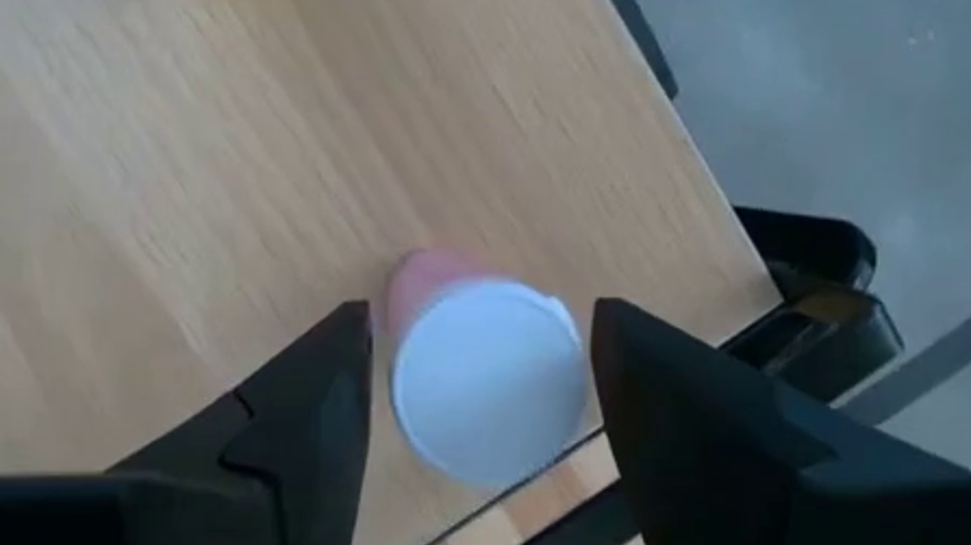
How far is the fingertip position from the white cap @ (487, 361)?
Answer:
19 mm.
